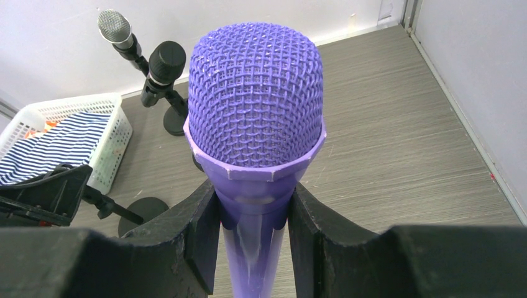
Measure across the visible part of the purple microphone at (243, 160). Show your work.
Physical size ~ 3.7 cm
Edge pixels: (200, 163), (314, 157)
Size in pixels = sqrt((314 - 200)**2 + (163 - 157)**2) = 114 px
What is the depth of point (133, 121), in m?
0.727
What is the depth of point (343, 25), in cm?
68.2
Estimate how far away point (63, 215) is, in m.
0.337
